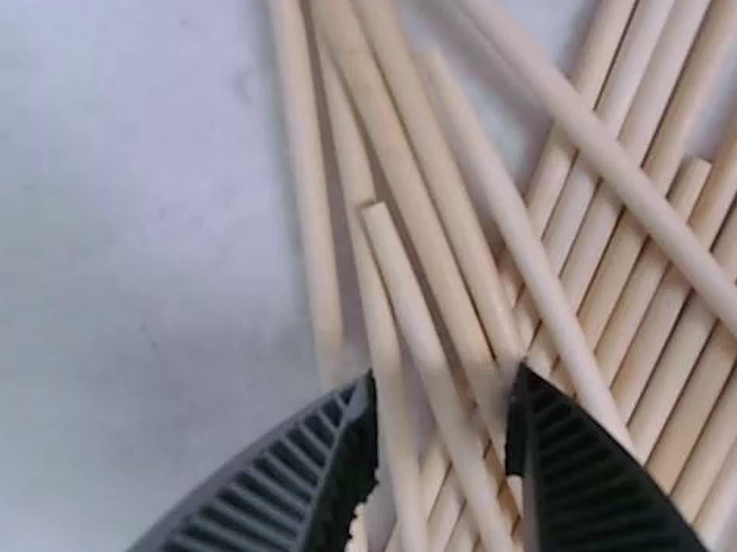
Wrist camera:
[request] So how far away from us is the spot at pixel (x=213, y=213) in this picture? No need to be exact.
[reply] Approximately 5 inches.
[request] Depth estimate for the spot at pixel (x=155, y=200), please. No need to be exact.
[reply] Approximately 5 inches.
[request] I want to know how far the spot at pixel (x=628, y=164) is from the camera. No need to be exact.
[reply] Approximately 5 inches.
